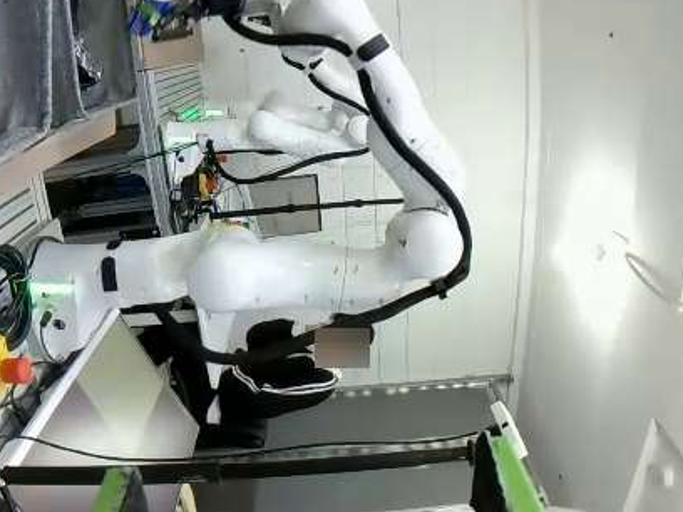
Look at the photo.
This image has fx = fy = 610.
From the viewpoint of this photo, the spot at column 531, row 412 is 4.204 m away.
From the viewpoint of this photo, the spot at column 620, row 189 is 2.675 m away.
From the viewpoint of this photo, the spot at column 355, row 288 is 0.904 m away.
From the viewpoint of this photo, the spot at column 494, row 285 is 4.168 m away.
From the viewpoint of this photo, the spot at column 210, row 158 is 2.359 m away.
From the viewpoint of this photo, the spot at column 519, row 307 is 4.242 m away.
